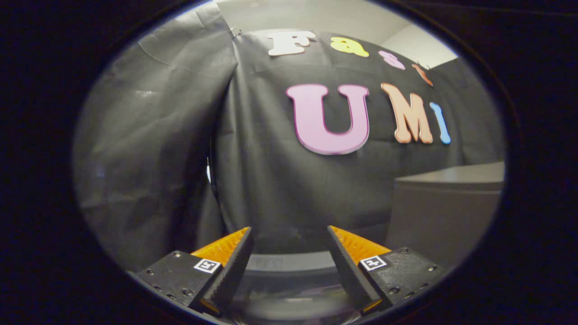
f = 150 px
- point (191, 129) distance to camera: 274mm.
- point (193, 117) depth estimate: 273mm.
- camera range to point (329, 201): 374mm.
- point (414, 127) observed depth: 361mm.
- camera range to point (240, 178): 366mm.
- depth of point (375, 78): 382mm.
- point (379, 176) camera distance: 370mm.
